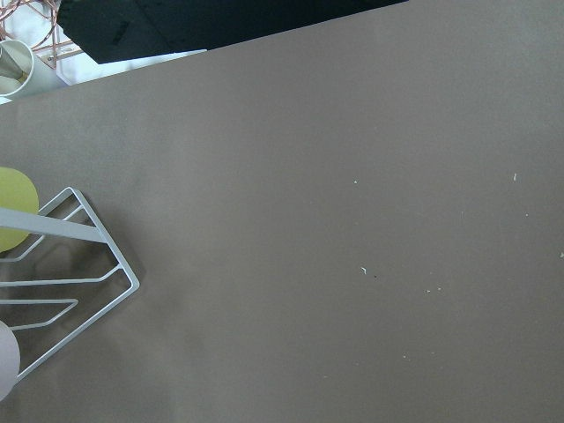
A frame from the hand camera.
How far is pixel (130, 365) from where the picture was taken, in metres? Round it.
Roughly 0.41 m

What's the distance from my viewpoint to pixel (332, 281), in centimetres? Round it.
Roughly 39 cm

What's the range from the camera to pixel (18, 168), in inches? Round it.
Roughly 18 in

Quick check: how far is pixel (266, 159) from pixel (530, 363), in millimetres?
Roughly 307 mm

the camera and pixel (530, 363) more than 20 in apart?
No

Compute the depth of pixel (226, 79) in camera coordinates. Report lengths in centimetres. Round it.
Roughly 44 cm

